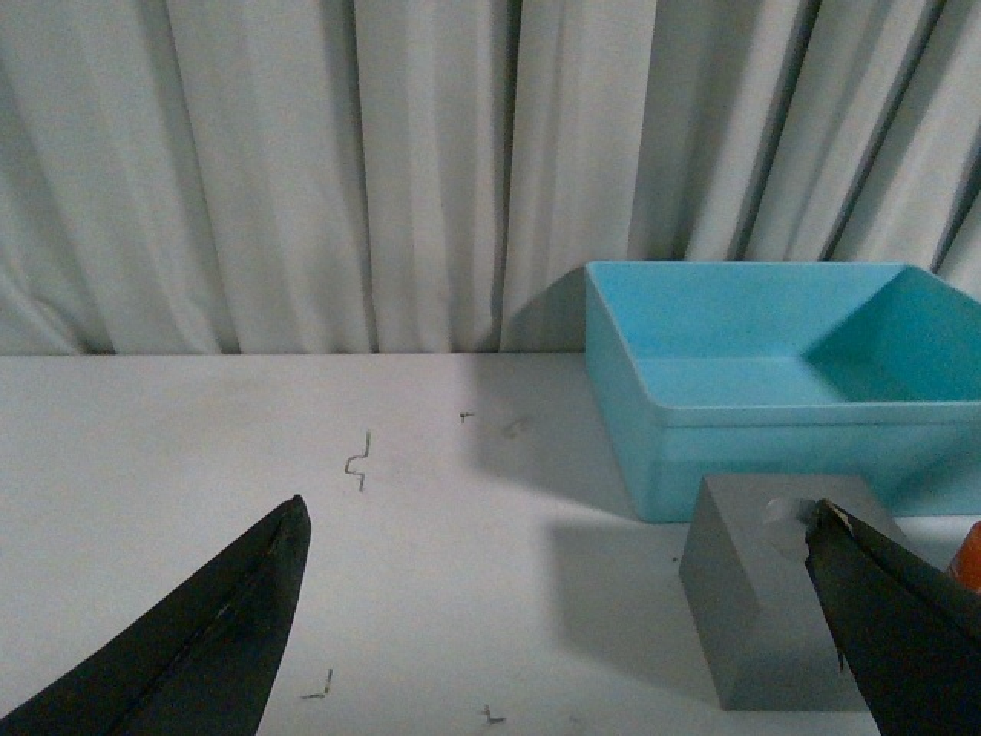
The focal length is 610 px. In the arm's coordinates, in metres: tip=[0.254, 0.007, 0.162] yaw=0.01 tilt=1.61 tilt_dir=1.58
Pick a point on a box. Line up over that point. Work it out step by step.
Box: at (734, 431)
Spot straight below the gripper: below the picture
Error right in the picture ≈ 0.146 m
Error up in the picture ≈ 0.234 m
Picture right, in the arm's axes = (cos(yaw), sin(yaw)) = (cos(0.01), sin(0.01)) = (1.000, 0.010)
Picture up, in the arm's axes = (-sin(yaw), cos(yaw)) = (-0.010, 1.000)
Move = error right × picture right + error up × picture up = 0.146 × (1.000, 0.010) + 0.234 × (-0.010, 1.000) = (0.144, 0.235) m
New position = tip + move = (0.254, 0.007) + (0.144, 0.235) = (0.398, 0.242) m
Distance to move = √(0.144² + 0.235²) = 0.276 m
Already lined up (within 0.02 m)? 0.276 ≥ 0.02, so no
